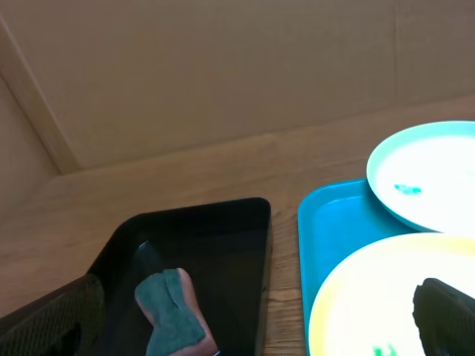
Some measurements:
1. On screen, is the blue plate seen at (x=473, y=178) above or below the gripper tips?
Above.
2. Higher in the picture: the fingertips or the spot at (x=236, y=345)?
The fingertips.
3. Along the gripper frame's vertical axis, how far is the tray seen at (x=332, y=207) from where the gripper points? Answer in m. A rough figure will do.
Down 0.12 metres.
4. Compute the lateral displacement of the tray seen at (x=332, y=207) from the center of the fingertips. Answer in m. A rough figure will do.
Right 0.08 metres.
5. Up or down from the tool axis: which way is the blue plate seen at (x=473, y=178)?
Down.
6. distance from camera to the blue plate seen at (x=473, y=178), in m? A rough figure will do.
0.34 metres.
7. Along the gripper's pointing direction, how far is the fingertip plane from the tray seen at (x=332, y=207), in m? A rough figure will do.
0.25 metres.
